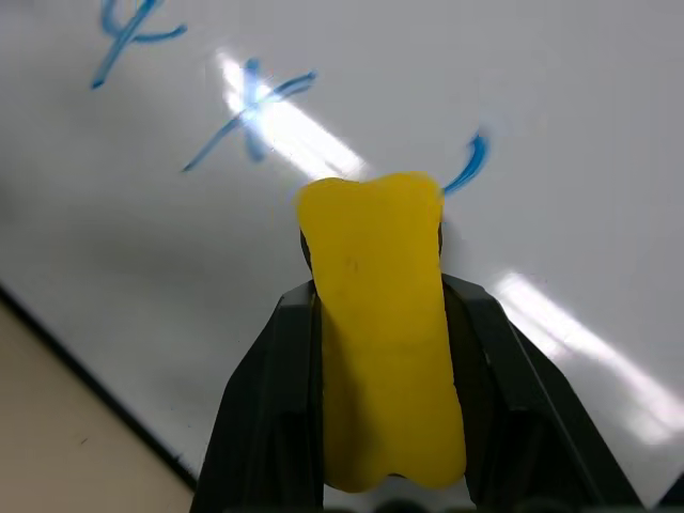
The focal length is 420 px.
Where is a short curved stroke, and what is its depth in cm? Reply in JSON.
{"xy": [471, 166], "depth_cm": 12.3}
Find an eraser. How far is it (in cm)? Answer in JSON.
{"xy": [384, 322], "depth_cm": 8.3}
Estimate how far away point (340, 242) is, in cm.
9.0
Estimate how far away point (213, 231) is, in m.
0.128
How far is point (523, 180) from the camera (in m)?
0.121
